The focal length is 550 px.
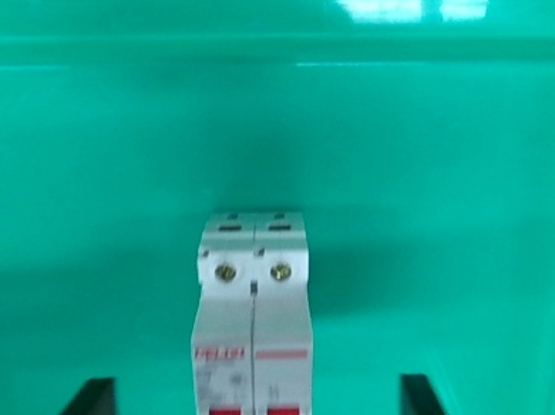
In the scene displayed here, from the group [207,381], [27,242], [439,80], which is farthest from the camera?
[27,242]

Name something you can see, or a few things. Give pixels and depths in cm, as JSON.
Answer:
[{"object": "circuit breaker", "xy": [251, 347], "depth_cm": 16.2}, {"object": "green tray", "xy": [263, 13], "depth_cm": 16.5}]

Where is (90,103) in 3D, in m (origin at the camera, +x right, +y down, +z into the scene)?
(-0.068, -0.038, 0.201)

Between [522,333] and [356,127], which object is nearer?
[356,127]

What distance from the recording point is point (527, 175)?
0.21 m

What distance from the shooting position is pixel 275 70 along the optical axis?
197mm

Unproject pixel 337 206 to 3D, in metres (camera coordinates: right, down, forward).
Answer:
(0.024, 0.000, 0.215)

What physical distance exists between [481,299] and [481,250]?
2.2cm

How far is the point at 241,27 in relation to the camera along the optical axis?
16.7cm

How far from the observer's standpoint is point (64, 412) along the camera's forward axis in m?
0.13

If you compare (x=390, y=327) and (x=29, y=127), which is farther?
(x=390, y=327)

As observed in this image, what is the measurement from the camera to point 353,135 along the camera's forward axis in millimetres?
206

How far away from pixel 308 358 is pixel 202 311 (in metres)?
0.04

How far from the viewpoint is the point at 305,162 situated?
0.687 ft

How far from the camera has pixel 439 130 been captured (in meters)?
0.20

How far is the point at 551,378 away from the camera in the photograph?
0.779 ft

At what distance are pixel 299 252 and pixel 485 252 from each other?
0.09 meters

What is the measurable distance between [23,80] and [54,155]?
29 millimetres
